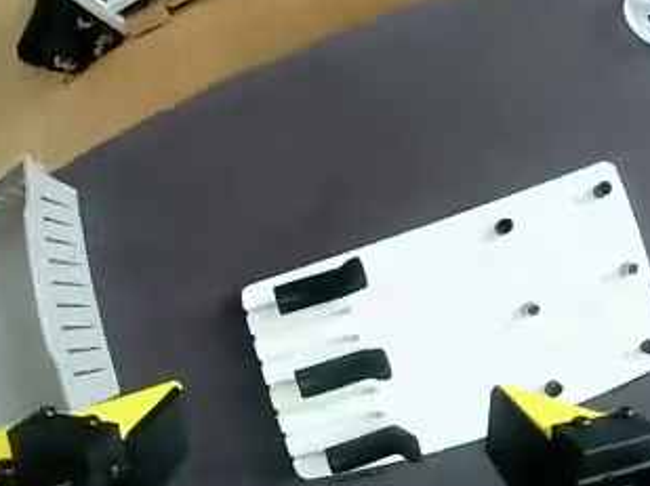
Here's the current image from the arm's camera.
the spot at (526, 461) distance to camera	84mm
the spot at (196, 32) distance to camera	1282mm
the white board located at (545, 297) distance to camera	280mm
the spot at (318, 99) distance to camera	346mm
the spot at (268, 26) distance to camera	1211mm
the spot at (198, 194) distance to camera	365mm
